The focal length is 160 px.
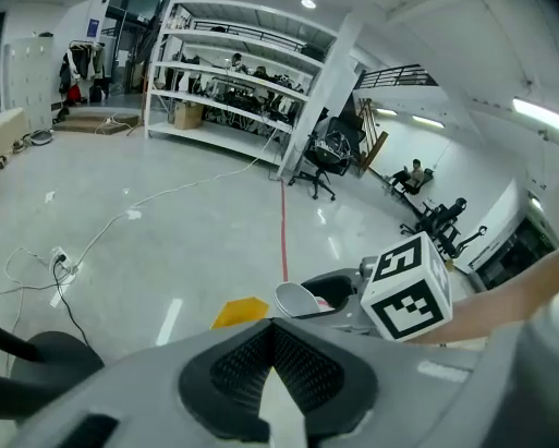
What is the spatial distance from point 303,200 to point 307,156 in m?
0.566

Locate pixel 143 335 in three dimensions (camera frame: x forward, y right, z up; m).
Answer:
(0.439, -0.532, -0.426)

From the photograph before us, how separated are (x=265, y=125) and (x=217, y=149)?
2.752 feet

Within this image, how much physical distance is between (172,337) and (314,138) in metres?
2.371

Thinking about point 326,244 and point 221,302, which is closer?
point 221,302

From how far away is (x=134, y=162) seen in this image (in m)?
1.283

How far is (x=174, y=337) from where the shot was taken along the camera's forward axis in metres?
0.493

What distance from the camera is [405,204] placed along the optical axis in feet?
12.899

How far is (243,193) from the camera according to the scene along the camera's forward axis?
1.524 metres

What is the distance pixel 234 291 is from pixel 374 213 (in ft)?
9.191

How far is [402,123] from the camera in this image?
4743 millimetres

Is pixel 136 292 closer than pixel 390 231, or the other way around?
pixel 136 292

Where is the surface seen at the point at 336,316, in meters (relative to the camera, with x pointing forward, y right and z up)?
(0.172, 0.068, -0.108)

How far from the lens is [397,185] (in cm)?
432.3

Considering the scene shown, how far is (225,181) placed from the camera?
5.169 feet

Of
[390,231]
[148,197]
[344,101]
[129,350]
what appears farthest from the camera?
[344,101]

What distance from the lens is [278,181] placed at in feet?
6.761

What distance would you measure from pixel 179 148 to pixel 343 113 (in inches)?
88.10

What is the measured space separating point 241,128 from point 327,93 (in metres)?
1.360

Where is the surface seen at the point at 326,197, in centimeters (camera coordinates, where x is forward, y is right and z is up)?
(227.3, 65.1, 36.8)

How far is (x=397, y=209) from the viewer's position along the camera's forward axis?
3.479 meters

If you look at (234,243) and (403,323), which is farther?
(234,243)

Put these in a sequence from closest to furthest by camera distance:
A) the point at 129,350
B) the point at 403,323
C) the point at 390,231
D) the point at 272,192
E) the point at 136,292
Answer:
the point at 403,323, the point at 129,350, the point at 136,292, the point at 272,192, the point at 390,231
